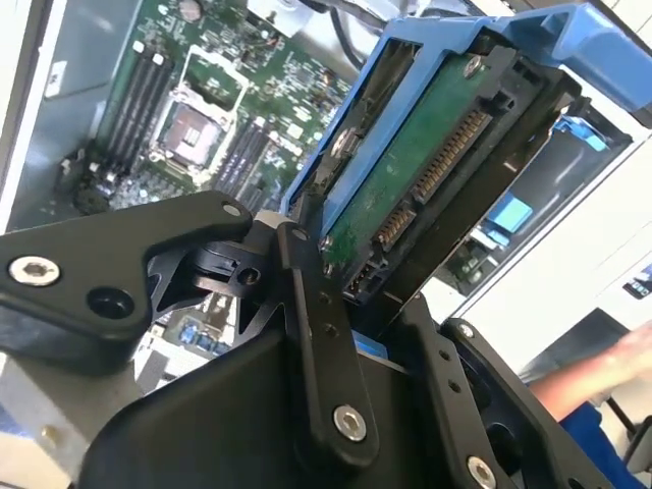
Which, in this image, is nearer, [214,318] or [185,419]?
[185,419]

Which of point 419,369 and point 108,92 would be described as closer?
point 419,369

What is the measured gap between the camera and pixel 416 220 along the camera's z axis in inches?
4.12

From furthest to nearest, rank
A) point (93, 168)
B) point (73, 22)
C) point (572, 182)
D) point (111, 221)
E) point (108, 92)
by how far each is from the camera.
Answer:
1. point (93, 168)
2. point (108, 92)
3. point (572, 182)
4. point (73, 22)
5. point (111, 221)

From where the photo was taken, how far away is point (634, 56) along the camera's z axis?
0.07m

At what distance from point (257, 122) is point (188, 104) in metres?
0.08

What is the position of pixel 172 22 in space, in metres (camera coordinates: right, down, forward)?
(-0.154, -0.223, 0.405)

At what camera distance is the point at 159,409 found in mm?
60

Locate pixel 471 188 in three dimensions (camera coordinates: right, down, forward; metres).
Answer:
(0.036, -0.013, 0.098)

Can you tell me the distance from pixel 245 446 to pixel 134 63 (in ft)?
1.51

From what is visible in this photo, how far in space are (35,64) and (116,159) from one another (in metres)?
0.19

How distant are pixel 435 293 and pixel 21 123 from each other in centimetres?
37.7

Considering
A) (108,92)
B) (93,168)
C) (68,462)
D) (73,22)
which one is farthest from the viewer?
(93,168)

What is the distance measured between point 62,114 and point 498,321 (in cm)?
60.9

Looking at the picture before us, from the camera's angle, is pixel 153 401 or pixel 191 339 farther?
pixel 191 339

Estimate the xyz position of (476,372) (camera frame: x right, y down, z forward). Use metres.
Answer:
(0.041, 0.035, 0.109)

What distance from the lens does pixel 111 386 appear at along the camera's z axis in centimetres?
6.5

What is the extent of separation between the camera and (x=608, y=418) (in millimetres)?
1261

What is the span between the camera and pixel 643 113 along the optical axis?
287 mm

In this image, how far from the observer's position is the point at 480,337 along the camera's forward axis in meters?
0.12

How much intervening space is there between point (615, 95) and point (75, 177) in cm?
52.1

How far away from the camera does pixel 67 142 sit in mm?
411

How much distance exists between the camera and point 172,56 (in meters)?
0.42
